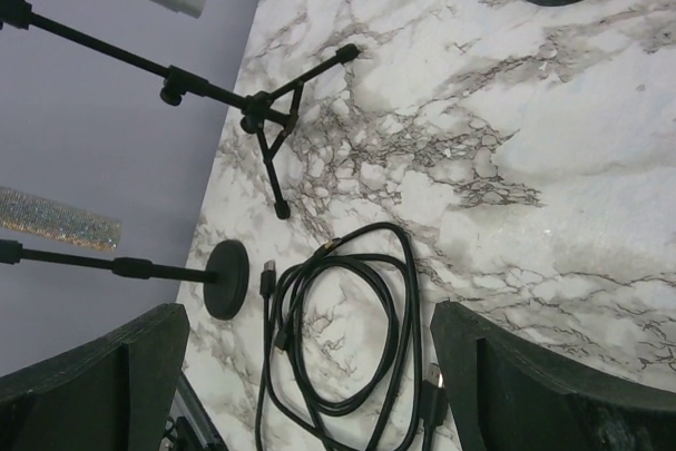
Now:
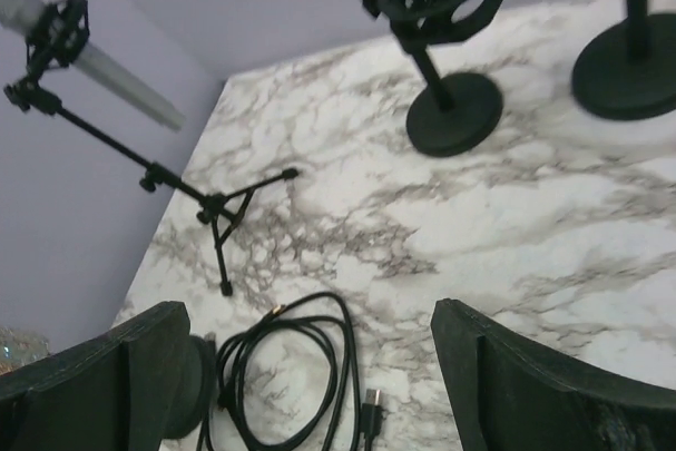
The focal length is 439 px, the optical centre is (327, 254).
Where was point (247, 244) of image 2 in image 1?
[304, 153]
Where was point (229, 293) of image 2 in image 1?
[287, 215]
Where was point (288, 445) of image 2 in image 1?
[345, 408]
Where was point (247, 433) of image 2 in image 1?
[305, 383]
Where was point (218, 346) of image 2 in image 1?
[277, 277]
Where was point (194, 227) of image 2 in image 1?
hidden
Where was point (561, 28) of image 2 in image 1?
out of view
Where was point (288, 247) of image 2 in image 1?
[347, 159]
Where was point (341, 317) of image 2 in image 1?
[403, 260]
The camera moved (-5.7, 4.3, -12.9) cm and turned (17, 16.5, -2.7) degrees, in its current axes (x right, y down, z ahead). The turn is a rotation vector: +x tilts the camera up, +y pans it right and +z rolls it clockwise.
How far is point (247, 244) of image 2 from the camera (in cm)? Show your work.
Same point in image 1: (304, 153)
Lens distortion: small
With the camera's turn undone = (304, 153) rotated by (-17, -16.5, 2.7) degrees = (175, 280)
Disparity in x = 175 − 247 = -72 px
Pixels from centre = 175 − 327 = -152 px
Depth = (focal length × move right − pixels from centre × move ahead) ÷ disparity = (439 × (-5.7) − (-152) × (-12.9)) ÷ (-72) = (-2502.3 − 1960.8) ÷ (-72) = -4463.1 ÷ (-72) = 62.0 cm
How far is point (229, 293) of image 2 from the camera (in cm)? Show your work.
Same point in image 1: (287, 215)
Lens distortion: small
With the camera's turn undone = (287, 215) rotated by (-17, -16.5, 2.7) degrees = (148, 344)
Disparity in x = 148 − 229 = -81 px
Pixels from centre = 148 − 327 = -179 px
Depth = (focal length × move right − pixels from centre × move ahead) ÷ disparity = (439 × (-5.7) − (-179) × (-12.9)) ÷ (-81) = (-2502.3 − 2309.1) ÷ (-81) = -4811.4 ÷ (-81) = 59.4 cm
